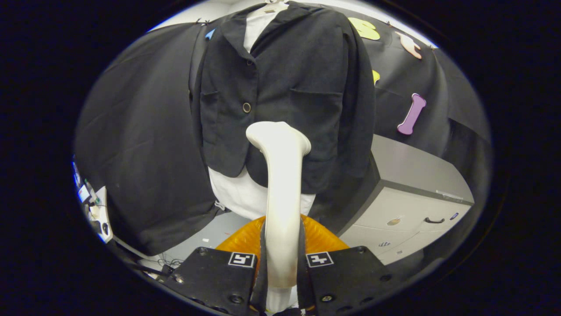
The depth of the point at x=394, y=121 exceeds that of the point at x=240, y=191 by 19 centimeters.
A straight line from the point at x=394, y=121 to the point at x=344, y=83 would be 61 centimeters long.
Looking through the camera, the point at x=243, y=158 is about 31 centimeters away.
